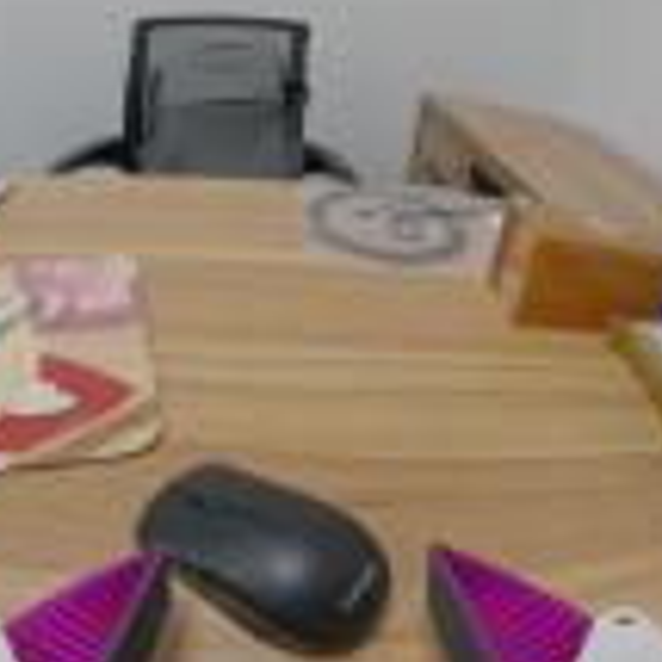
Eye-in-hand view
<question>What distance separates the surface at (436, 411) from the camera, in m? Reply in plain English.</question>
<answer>The surface at (436, 411) appears at a camera distance of 0.312 meters.</answer>
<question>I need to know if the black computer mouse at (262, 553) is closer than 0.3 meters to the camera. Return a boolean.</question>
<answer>true</answer>
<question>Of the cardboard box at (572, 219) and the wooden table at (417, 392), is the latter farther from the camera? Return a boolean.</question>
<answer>false</answer>
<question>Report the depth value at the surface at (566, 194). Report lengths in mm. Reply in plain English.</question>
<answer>Seen from the camera, the surface at (566, 194) lies at a depth of 708 millimeters.</answer>
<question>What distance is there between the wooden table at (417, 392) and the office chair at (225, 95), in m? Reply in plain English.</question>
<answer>From the wooden table at (417, 392) to the office chair at (225, 95) it is 0.943 meters.</answer>
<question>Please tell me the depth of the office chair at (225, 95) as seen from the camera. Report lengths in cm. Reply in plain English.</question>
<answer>From where the picture was taken, the office chair at (225, 95) is about 105.3 centimeters away.</answer>
